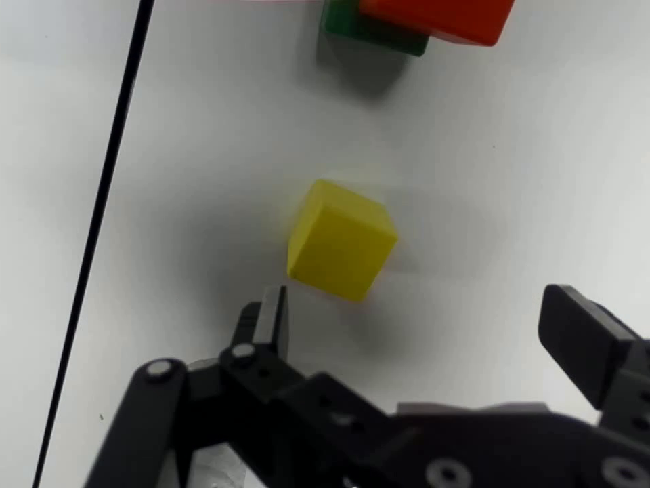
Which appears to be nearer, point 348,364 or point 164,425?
point 164,425

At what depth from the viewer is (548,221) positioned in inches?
12.41

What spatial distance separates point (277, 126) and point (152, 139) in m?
0.076

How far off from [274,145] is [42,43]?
139mm

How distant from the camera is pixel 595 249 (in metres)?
0.326

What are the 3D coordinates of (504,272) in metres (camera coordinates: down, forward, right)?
(0.020, 0.331, 0.127)

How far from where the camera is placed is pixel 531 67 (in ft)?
0.891

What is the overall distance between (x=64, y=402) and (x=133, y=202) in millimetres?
188

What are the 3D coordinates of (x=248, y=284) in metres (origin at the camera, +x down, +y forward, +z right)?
(0.029, 0.327, -0.054)

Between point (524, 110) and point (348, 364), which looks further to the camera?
point (348, 364)

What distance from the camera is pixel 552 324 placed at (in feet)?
0.510

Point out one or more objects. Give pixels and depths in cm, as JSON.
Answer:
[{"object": "yellow block", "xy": [343, 240], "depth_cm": 25.9}]

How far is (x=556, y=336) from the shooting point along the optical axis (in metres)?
0.152

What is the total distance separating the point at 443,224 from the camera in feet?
1.027

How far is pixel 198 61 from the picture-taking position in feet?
0.862

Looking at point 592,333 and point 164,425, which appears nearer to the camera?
point 164,425

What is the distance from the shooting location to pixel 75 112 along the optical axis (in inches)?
10.73

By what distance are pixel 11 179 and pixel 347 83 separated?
8.56 inches
